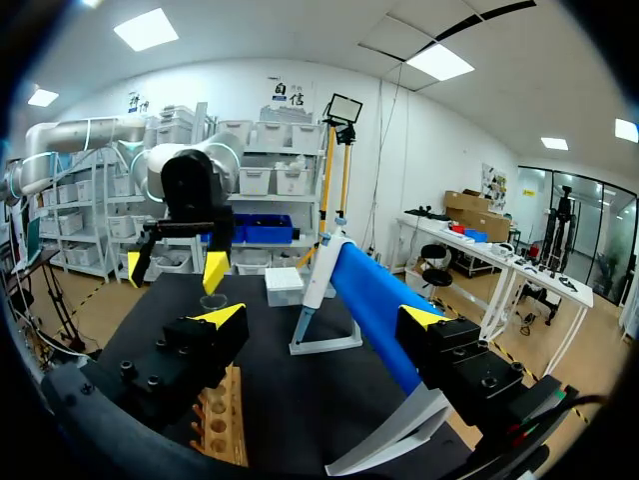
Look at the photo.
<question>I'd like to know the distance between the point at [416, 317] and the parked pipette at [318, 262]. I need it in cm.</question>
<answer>About 23.8 cm apart.</answer>
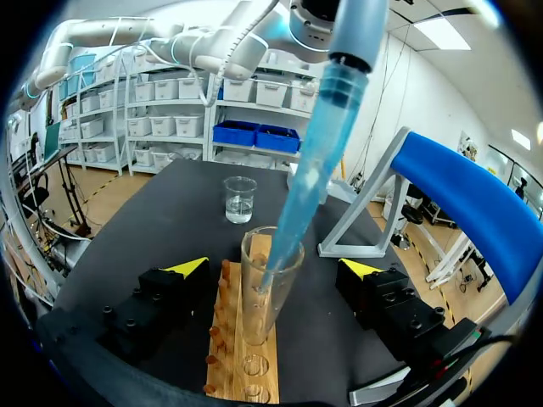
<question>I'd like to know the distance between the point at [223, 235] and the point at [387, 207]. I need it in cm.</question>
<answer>About 223.3 cm apart.</answer>
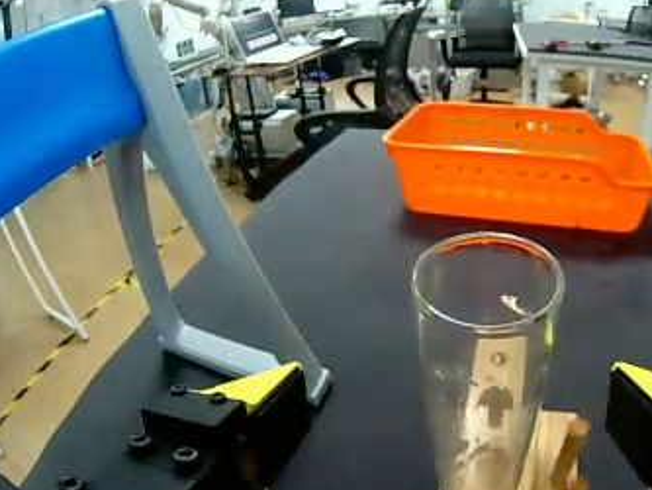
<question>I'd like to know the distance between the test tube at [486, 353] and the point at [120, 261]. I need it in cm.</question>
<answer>About 233.5 cm apart.</answer>
